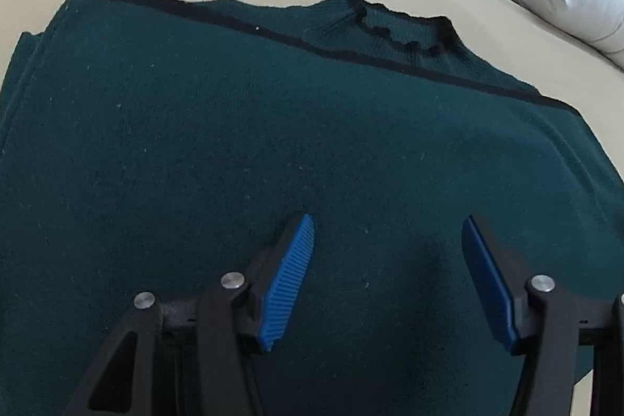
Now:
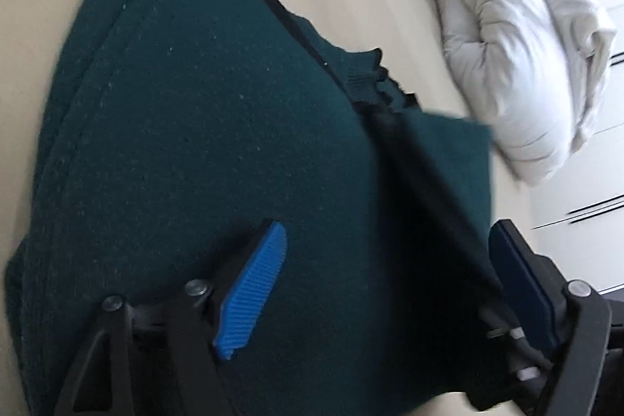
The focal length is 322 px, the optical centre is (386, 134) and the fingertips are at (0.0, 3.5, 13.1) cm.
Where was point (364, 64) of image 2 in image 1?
[334, 9]
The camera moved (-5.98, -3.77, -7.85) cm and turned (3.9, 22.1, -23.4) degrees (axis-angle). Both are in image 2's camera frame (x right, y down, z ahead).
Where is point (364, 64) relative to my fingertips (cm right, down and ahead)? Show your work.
Same point in image 1: (334, 9)
Lens distortion: small
Corrected for the turn = (334, 9) rotated by (-3.9, -22.1, 23.4) degrees = (257, -17)
Shift in x = 257 − 364 = -107 px
Pixels from centre = 257 − 386 = -129 px
Depth = (focal length × move right − pixels from centre × move ahead) / shift = (322 × (-5.98) − (-129) × (-7.85)) / (-107) = (-1925.56 − 1012.65) / (-107) = -2938.21 / (-107) = 27.5 cm
Right of the camera = (x − centre x) × depth / focal length = (364 − 386) × 27.5 / 322 = -1.9 cm
Down from the camera = (y − centre y) × depth / focal length = (64 − 134) × 27.5 / 322 = -6.0 cm
From the fingertips = (right, down, depth) − fingertips = (-1.9, -6.0, 27.5) − (0.0, 3.5, 13.1) = (-1.9, -9.5, 14.4) cm
Between the fingers? no
